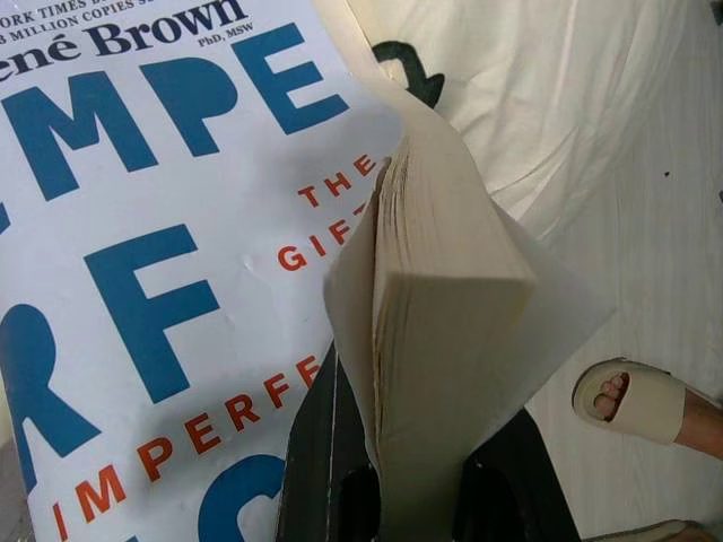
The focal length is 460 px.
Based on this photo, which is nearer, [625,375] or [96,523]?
[96,523]

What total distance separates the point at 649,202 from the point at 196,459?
2.840ft

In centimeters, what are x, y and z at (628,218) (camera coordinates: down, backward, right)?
(-8.0, -75.8, 45.2)

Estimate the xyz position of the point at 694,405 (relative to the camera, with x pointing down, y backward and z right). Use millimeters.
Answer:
(207, -668, 496)

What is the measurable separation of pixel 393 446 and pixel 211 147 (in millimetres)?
101

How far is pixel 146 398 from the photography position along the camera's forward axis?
0.100m

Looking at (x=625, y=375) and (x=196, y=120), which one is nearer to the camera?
(x=196, y=120)

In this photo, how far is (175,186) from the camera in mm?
122

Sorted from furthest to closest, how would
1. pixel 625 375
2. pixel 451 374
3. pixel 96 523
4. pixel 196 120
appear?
pixel 625 375 → pixel 196 120 → pixel 96 523 → pixel 451 374

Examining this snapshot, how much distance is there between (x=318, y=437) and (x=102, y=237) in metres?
0.082

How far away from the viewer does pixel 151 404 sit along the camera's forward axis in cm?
10.0

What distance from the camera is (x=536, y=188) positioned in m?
0.229

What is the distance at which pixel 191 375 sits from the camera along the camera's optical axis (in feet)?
0.338

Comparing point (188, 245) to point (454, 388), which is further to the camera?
point (188, 245)

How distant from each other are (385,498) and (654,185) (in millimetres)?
884

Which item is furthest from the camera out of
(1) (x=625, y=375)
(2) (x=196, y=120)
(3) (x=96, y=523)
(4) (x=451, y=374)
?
(1) (x=625, y=375)

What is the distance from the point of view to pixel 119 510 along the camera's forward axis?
9.6 cm

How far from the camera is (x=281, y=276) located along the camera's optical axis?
11.6 centimetres

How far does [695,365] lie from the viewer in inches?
29.92

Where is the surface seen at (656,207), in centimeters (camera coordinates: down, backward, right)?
(-10.1, -76.8, 50.8)

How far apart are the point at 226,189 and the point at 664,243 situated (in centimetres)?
84.8

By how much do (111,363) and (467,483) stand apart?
0.081 m

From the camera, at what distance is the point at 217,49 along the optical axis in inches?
5.54
